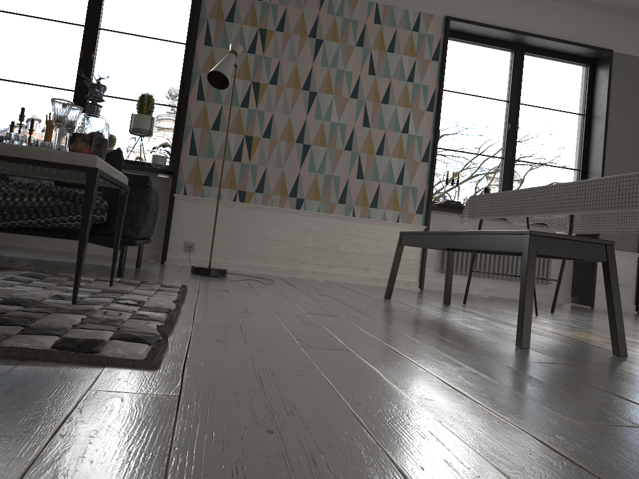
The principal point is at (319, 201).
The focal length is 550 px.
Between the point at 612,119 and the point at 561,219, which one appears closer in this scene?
the point at 561,219

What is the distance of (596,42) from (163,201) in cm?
458

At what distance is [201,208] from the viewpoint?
187 inches

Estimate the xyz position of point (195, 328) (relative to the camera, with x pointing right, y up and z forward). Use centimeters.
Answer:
(-38, -39, 171)

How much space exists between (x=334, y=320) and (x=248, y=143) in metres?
2.85

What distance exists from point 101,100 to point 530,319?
1.97m

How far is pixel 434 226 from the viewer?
5.47 m

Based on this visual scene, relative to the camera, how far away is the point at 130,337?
51.7 inches

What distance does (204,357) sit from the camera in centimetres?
132

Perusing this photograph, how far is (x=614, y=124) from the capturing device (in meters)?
5.61

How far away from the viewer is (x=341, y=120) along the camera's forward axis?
5.05 m

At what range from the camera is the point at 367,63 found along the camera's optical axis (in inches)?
202

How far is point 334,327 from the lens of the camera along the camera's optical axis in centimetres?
209

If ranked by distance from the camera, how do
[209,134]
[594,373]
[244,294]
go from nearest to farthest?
[594,373] < [244,294] < [209,134]

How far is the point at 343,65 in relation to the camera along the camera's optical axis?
16.7 ft

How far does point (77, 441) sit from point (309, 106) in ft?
14.5

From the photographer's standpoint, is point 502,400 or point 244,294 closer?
point 502,400

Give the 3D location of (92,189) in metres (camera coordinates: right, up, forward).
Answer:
(-0.74, 0.04, 1.80)

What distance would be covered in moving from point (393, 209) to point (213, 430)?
436 cm

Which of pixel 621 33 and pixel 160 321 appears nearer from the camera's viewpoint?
pixel 160 321

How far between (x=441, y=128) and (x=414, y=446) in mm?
38987

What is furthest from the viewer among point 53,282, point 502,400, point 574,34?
point 574,34

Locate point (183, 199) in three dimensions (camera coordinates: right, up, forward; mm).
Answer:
(-1160, 16, 4718)
